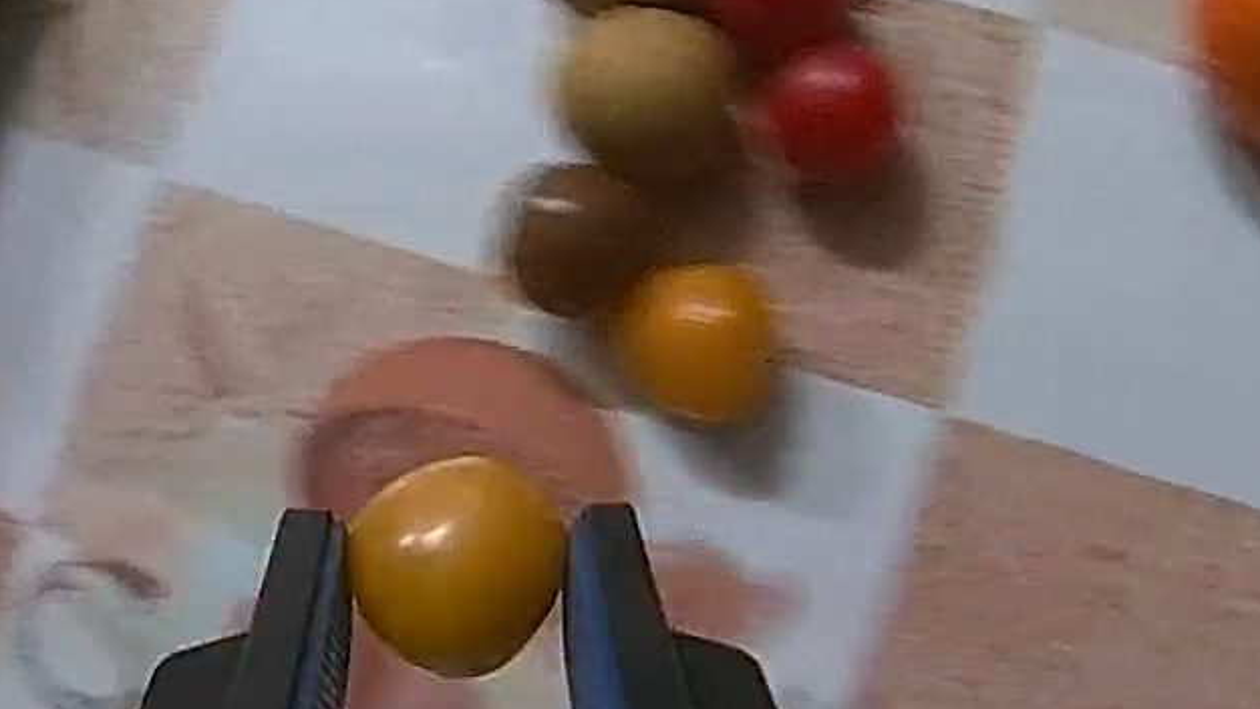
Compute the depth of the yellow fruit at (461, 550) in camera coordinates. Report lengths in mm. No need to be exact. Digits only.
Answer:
112
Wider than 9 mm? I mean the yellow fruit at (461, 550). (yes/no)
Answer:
Yes.
